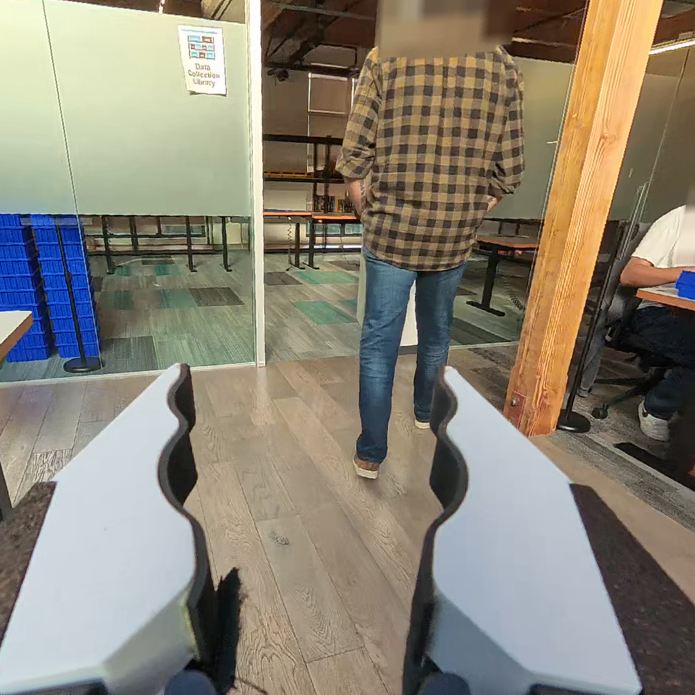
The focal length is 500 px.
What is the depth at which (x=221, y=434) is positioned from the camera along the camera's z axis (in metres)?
2.311

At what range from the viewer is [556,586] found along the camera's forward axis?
0.229 feet

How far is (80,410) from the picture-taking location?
2.479 meters

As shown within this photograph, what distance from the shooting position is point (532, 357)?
240.8cm

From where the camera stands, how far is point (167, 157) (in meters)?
2.793

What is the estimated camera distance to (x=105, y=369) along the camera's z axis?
3.095 meters

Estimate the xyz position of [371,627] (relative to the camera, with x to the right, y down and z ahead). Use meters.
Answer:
(0.065, 0.781, 1.280)

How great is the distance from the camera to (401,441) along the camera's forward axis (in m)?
2.362

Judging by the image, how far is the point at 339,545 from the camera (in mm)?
1603

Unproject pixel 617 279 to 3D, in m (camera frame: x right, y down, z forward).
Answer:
(1.279, -0.291, 2.551)

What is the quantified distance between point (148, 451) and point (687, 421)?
8.247 feet

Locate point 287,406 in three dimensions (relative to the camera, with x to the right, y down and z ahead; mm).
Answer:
(-338, 344, 2663)

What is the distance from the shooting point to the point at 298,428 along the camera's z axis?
2426 millimetres
